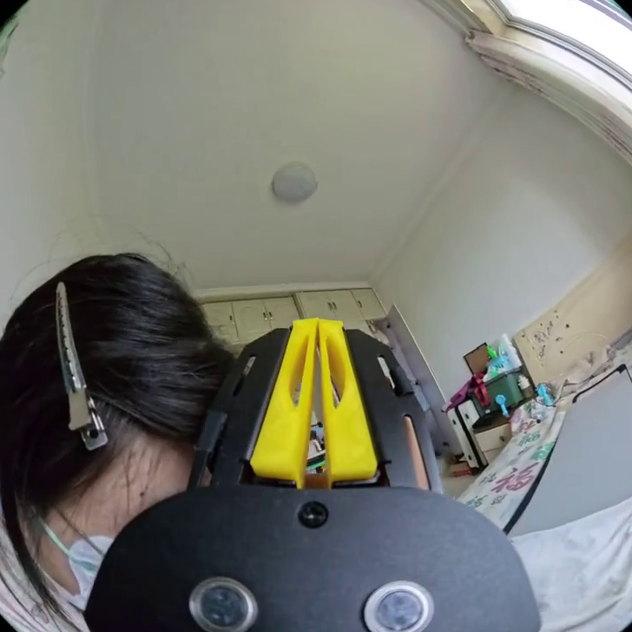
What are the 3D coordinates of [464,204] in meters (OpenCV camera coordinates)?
(3.326, -2.550, 4.667)

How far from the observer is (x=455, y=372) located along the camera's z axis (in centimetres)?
520.8

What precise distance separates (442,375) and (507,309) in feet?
7.584

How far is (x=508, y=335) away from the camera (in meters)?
4.055

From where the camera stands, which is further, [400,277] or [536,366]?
[400,277]

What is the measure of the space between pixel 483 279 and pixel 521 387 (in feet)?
7.663

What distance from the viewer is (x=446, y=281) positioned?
536.2cm

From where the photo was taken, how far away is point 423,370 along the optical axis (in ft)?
20.114

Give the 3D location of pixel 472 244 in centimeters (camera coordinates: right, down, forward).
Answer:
(342.1, -160.1, 464.0)

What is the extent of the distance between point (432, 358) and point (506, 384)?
2387 millimetres

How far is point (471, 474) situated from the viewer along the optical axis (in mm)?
3695

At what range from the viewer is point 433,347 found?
19.083 ft

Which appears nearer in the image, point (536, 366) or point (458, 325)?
point (536, 366)

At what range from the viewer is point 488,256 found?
4350mm

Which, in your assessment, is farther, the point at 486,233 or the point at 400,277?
the point at 400,277

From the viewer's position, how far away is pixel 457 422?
4.146 meters

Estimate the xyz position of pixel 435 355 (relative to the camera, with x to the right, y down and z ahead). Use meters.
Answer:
(3.044, 0.978, 5.774)

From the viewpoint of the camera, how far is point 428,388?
5918 millimetres

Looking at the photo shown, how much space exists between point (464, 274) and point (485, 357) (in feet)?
6.135

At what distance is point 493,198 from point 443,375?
4245mm

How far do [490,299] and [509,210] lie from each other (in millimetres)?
1895
